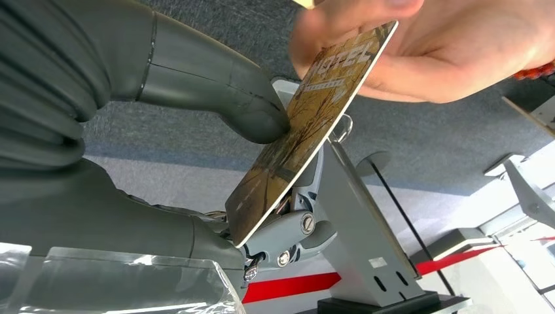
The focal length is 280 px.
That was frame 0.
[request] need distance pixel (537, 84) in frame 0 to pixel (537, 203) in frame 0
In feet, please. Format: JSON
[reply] {"estimate_ft": 4.4}
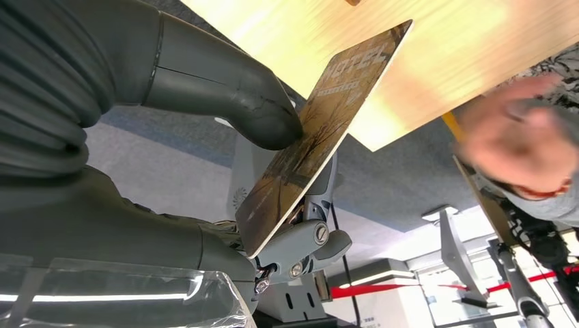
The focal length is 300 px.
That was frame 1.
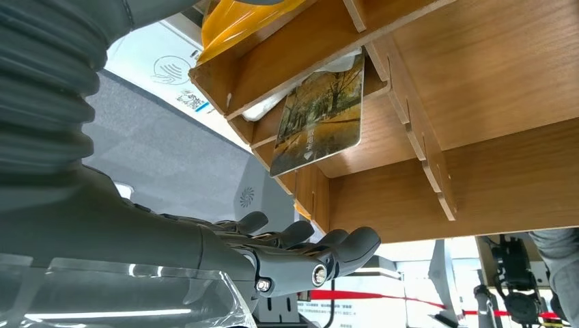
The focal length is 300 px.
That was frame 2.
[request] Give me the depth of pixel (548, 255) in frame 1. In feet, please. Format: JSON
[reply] {"estimate_ft": 4.3}
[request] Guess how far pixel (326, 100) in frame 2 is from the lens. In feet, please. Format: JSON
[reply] {"estimate_ft": 0.5}
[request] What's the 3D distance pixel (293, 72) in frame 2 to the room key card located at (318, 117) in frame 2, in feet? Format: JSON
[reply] {"estimate_ft": 0.1}
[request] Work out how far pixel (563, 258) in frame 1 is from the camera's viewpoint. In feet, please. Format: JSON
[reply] {"estimate_ft": 4.3}
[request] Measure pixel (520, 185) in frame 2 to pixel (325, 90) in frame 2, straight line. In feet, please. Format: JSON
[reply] {"estimate_ft": 0.4}
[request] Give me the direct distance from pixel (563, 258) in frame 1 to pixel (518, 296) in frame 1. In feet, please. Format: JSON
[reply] {"estimate_ft": 1.0}
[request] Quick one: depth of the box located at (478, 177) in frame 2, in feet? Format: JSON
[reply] {"estimate_ft": 0.6}
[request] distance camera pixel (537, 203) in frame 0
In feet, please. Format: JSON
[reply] {"estimate_ft": 9.0}
